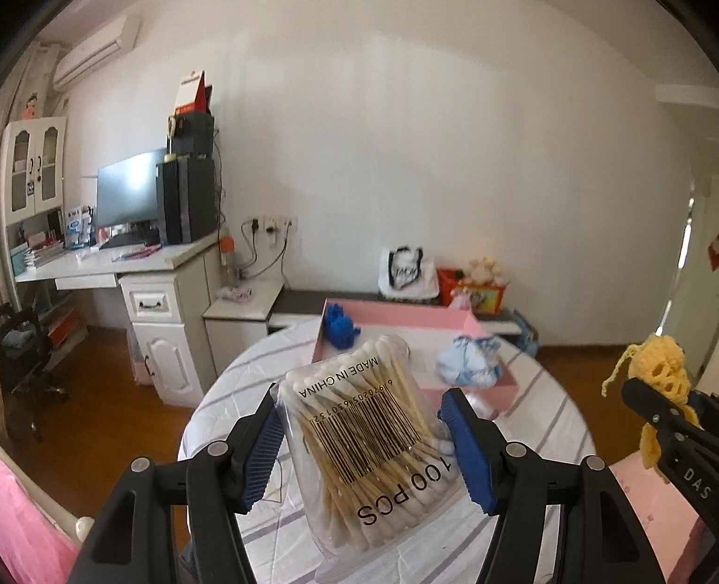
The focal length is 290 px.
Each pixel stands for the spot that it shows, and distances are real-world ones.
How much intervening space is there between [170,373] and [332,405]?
4.550 ft

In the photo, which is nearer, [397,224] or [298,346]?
[298,346]

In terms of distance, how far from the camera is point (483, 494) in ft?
0.194

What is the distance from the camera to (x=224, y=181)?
1327mm

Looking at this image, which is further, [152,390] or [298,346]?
[152,390]

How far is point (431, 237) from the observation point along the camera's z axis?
4.895 ft

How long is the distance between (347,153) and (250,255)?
0.731 m

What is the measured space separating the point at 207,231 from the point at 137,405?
1003mm

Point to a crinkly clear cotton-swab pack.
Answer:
(369, 439)

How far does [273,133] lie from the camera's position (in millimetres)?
1248

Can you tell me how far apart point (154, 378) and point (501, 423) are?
146.6 centimetres

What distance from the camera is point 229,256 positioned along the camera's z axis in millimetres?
1374

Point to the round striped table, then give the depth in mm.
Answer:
(233, 388), 390 mm

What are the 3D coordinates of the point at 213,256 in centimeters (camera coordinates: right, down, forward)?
(-69.6, -18.3, 125.7)

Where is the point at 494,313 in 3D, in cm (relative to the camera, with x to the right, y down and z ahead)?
(72.7, 10.9, 145.1)

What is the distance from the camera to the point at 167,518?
0.047 m

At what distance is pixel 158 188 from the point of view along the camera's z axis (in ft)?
3.236

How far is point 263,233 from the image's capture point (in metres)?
1.442

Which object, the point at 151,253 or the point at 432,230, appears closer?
the point at 151,253
